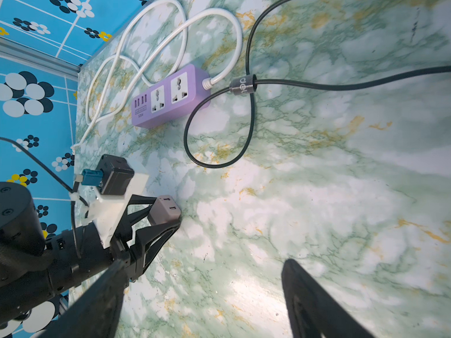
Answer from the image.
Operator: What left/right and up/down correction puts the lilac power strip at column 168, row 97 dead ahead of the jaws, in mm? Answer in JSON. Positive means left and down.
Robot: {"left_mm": 47, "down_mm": -36}
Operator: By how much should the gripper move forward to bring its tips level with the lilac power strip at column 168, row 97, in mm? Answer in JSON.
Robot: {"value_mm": 234}
